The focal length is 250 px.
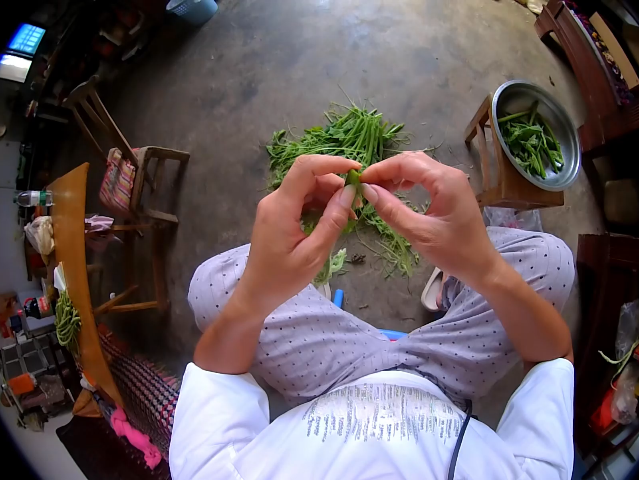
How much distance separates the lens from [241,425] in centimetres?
20.5

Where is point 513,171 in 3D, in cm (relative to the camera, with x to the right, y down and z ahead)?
(42.1, -15.1, 39.8)

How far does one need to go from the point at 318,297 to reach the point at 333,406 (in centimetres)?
25.0

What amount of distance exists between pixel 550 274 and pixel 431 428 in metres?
0.242

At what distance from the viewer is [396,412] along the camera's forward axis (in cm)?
23.3

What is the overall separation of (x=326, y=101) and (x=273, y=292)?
2.677 ft

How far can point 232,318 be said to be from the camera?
0.214 meters

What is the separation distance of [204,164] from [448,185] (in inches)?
41.48

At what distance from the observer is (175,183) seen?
101.3 centimetres

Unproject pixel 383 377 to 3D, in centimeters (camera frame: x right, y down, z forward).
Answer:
(10.9, 23.9, 37.0)

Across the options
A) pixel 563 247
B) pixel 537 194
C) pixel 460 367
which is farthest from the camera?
pixel 537 194

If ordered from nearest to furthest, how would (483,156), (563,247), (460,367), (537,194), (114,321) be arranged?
(563,247)
(460,367)
(537,194)
(483,156)
(114,321)

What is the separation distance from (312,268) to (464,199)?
0.121m

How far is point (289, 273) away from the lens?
7.12 inches

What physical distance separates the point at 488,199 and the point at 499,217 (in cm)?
13.8

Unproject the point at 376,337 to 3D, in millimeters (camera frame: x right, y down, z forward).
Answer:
(122, 209, 489)

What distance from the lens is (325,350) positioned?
41.5cm

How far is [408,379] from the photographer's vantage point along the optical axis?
36.4 centimetres

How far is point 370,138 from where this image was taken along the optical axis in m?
0.703

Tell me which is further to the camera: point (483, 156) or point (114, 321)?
point (114, 321)

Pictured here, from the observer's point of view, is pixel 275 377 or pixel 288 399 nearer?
pixel 275 377

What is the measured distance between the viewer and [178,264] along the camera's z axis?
1059 mm
